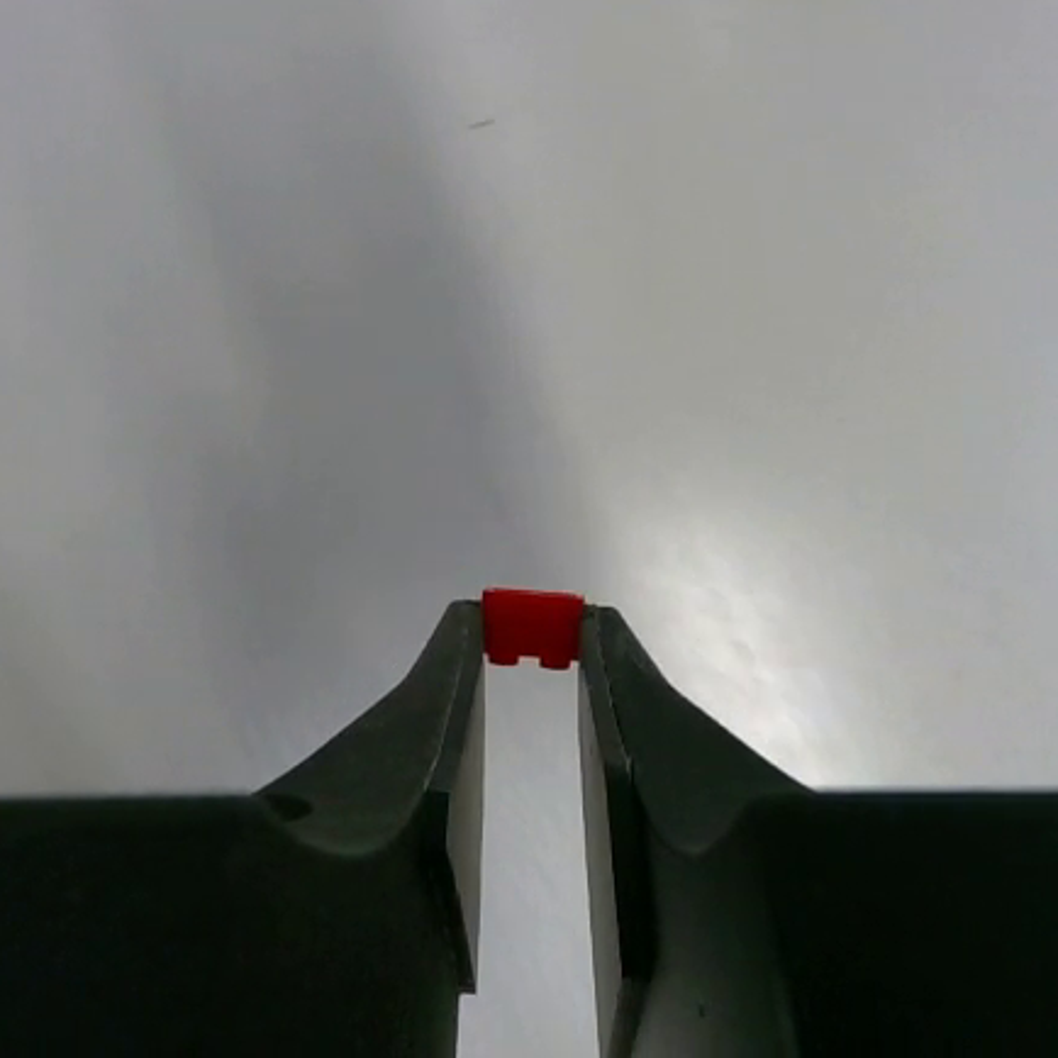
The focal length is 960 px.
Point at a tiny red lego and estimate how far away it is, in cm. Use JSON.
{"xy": [532, 622], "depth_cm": 15.0}
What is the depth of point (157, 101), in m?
0.22
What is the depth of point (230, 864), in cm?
3.5
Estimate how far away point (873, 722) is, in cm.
22.6
